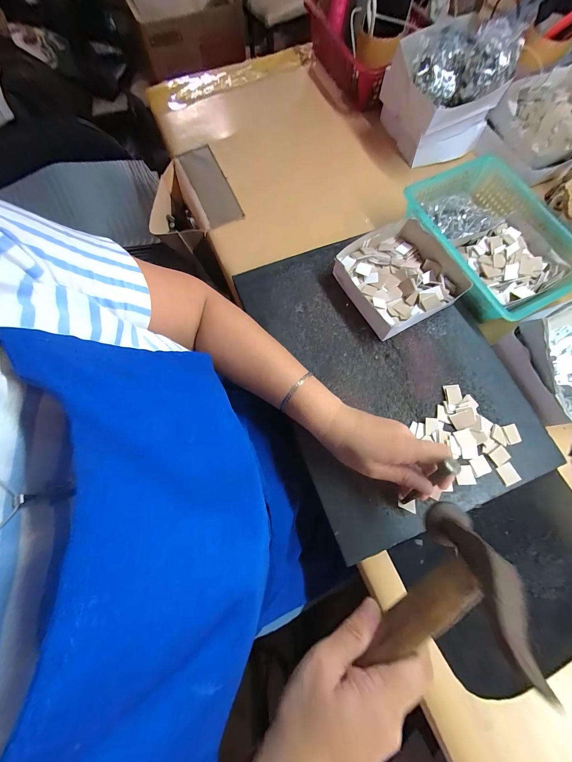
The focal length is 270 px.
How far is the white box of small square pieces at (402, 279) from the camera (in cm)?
38.0
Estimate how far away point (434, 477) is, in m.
0.26
